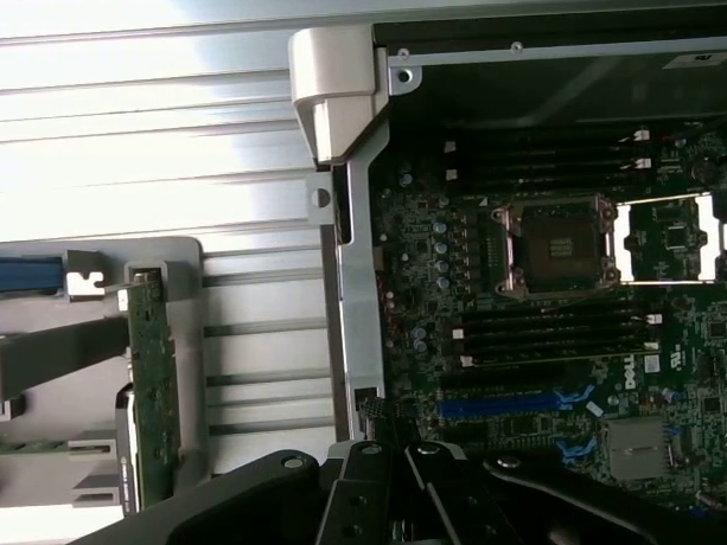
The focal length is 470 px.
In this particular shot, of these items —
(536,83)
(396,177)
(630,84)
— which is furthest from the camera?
(396,177)

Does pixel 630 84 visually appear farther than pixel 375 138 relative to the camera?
Yes

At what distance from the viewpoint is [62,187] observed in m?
0.368

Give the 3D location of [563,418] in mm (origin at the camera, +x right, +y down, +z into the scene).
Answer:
(155, 113, 357)

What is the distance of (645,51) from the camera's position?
0.214 meters

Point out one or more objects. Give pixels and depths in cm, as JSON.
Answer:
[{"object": "green board", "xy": [153, 388], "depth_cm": 30.9}]

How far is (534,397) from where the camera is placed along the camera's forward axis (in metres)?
0.354

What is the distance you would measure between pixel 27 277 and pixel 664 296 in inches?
17.69

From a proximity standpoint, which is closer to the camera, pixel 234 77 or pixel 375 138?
pixel 375 138

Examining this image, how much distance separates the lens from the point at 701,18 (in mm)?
211

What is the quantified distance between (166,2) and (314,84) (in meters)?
0.246

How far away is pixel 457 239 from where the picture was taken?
13.85 inches

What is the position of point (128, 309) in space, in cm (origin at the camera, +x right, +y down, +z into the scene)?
(-14.3, 2.3, 28.3)

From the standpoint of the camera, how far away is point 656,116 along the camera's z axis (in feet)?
1.131

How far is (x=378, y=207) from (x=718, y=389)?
300 mm

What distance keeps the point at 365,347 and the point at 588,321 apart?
0.228 metres

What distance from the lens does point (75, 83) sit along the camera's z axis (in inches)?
14.42

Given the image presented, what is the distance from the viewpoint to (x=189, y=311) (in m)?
0.366
